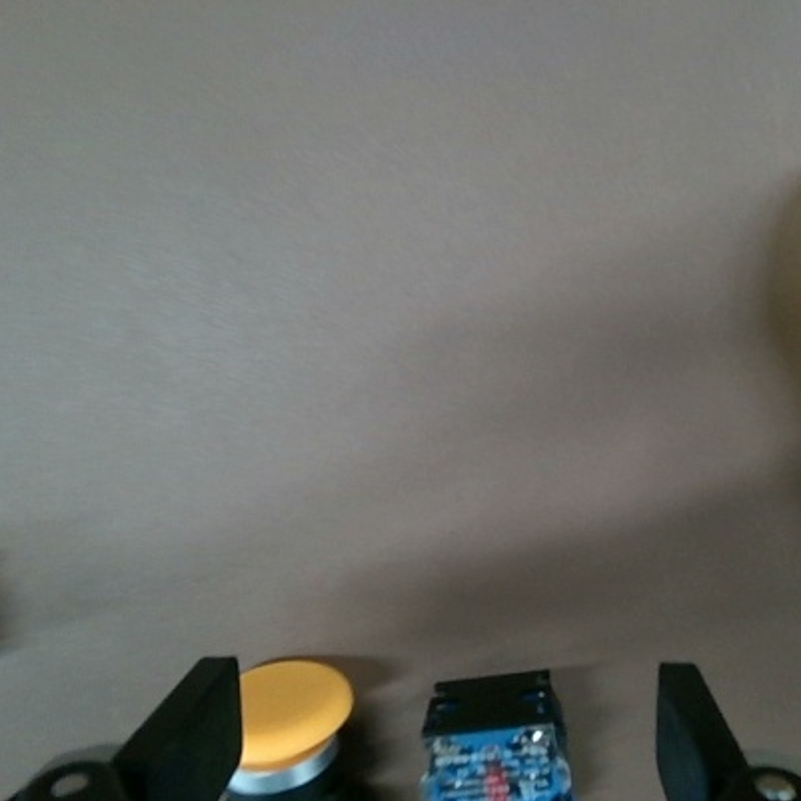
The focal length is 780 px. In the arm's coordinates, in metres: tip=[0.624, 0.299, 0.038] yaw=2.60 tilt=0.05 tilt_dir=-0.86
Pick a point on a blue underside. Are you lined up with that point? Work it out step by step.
Blue underside: pixel (502, 772)
Where the gripper would land: (474, 606)
Error right in the image ≈ 0.008 m
Error up in the image ≈ -0.033 m
Image right, in the arm's axes = (cos(yaw), sin(yaw)) = (cos(2.60), sin(2.60)) = (-0.857, 0.516)
Image up, in the arm's axes = (-sin(yaw), cos(yaw)) = (-0.516, -0.857)
Move = error right × image right + error up × image up = 0.008 × (-0.857, 0.516) + (-0.033) × (-0.516, -0.857) = (0.010, 0.032) m
Target = tip + move = (0.624, 0.299) + (0.010, 0.032) = (0.634, 0.331) m
Distance to move = √(0.010² + 0.032²) = 0.034 m
Lined up (within 0.02 m)? 0.034 ≥ 0.02, so no
